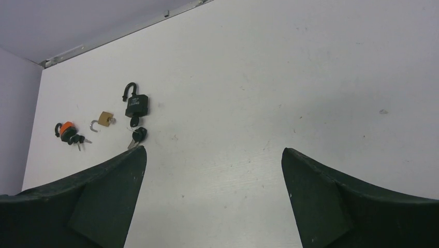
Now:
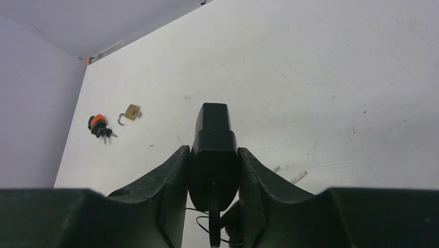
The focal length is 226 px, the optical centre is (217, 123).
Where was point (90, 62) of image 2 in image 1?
[45, 66]
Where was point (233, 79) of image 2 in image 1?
[201, 89]
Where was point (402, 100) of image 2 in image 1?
[323, 108]
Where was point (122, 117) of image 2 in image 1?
[95, 124]
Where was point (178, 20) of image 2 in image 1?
[144, 31]
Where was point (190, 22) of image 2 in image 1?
[156, 34]
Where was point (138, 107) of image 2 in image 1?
[112, 114]
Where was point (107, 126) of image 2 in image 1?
[78, 133]
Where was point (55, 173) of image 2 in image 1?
[19, 183]
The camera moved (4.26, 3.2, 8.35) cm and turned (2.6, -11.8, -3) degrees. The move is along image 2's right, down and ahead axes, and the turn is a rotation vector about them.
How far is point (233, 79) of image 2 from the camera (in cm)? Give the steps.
In image 1: (201, 89)
Lens distortion: small
Without the rotation = (201, 89) rotated by (-2.6, 11.8, 3) degrees = (249, 100)
Shift in y = 100 - 79 = 21 px
Pixels from centre = 100 - 123 = -23 px
Depth = (focal length × move down - pixels from centre × move ahead) / shift = (226 × 3.2 - (-23) × 8.35) / 21 = (723.2 - (-192.05)) / 21 = 915.25 / 21 = 43.6 cm
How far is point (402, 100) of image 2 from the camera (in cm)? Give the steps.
In image 1: (323, 108)
Lens distortion: small
Without the rotation = (323, 108) rotated by (-2.6, 11.8, 3) degrees = (387, 125)
Shift in y = 125 - 100 = 25 px
Pixels from centre = 125 - 123 = 2 px
Depth = (focal length × move down - pixels from centre × move ahead) / shift = (226 × 3.2 - 2 × 8.35) / 25 = (723.2 - 16.7) / 25 = 706.5 / 25 = 28.3 cm
